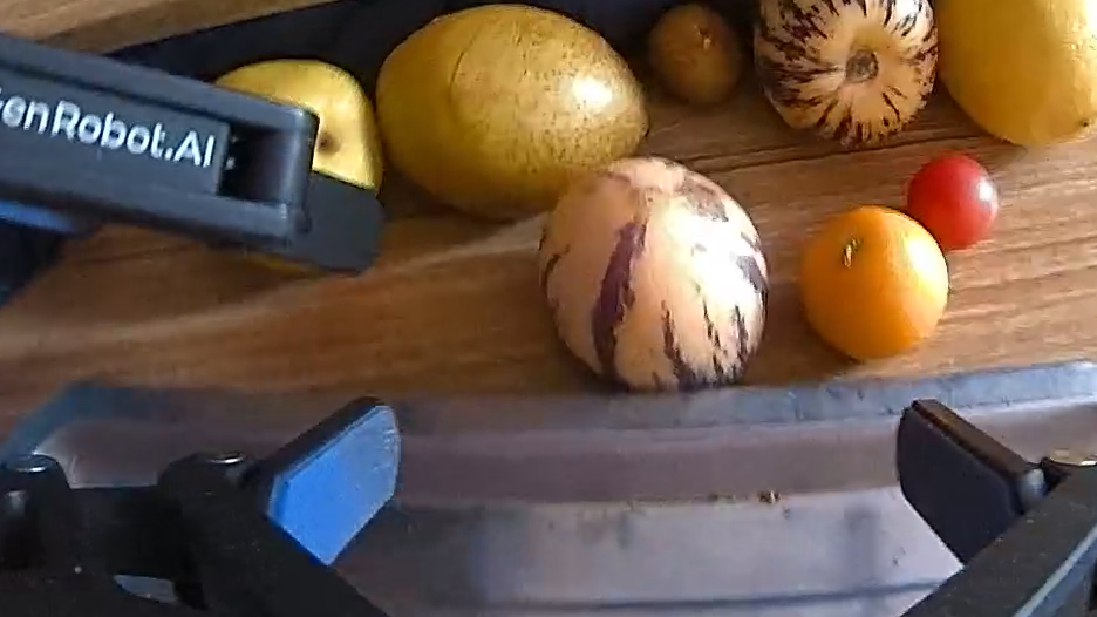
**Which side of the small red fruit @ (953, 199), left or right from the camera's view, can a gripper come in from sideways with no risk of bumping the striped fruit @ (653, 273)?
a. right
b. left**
a

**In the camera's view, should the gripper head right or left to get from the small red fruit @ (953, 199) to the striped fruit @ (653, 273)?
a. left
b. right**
a

